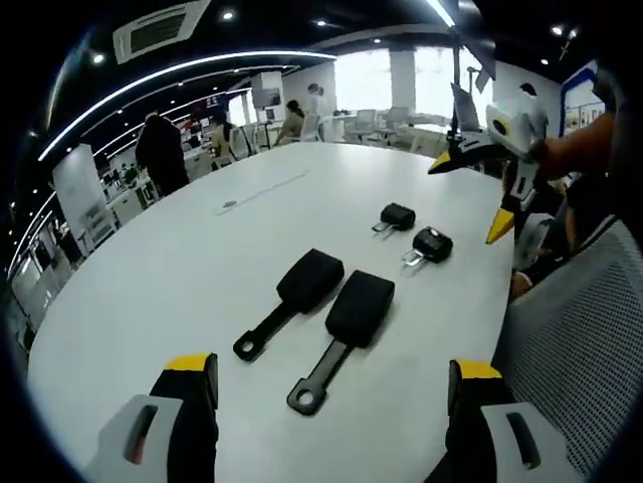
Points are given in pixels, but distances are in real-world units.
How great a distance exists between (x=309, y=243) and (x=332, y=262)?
0.082 m

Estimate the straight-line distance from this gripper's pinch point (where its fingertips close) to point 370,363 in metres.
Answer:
0.084

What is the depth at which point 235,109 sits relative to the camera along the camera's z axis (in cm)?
349.9

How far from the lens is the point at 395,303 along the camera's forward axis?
0.766 feet

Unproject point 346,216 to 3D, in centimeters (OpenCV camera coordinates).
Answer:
(2.5, -7.3, 37.2)

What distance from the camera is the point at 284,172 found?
0.566 meters

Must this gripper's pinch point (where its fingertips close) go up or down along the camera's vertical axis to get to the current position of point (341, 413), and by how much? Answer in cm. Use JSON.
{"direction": "down", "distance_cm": 7.2}

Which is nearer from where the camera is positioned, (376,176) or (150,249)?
(150,249)

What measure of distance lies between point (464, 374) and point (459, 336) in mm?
148

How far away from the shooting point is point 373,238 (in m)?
0.322

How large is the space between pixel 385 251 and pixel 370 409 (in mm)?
211

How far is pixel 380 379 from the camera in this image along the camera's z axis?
6.65 inches

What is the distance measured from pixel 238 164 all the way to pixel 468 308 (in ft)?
2.644

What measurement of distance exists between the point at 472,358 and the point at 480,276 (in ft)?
0.448

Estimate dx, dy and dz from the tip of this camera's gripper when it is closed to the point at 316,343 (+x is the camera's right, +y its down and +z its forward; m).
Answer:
(-0.018, 0.025, 0.083)

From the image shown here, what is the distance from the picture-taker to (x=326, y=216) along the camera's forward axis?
1.224 feet

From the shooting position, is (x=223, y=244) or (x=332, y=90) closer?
(x=223, y=244)

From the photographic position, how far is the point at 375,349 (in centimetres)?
19.2

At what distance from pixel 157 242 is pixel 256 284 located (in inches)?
11.42

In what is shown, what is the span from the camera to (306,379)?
168mm

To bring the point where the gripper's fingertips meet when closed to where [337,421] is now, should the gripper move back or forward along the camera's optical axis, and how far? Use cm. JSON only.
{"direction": "forward", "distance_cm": 2.6}

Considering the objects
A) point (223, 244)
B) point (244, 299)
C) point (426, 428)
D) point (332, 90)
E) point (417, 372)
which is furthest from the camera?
point (332, 90)

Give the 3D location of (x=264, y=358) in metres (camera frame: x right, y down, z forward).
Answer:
(-0.065, 0.098, 0.185)

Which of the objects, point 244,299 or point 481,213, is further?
point 481,213

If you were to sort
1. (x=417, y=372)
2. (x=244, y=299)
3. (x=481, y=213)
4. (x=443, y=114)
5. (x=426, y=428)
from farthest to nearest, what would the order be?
(x=443, y=114)
(x=481, y=213)
(x=244, y=299)
(x=417, y=372)
(x=426, y=428)

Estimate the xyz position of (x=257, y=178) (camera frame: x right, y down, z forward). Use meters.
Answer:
(-0.208, -0.223, 0.544)

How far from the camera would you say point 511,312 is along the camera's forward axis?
20.4 cm
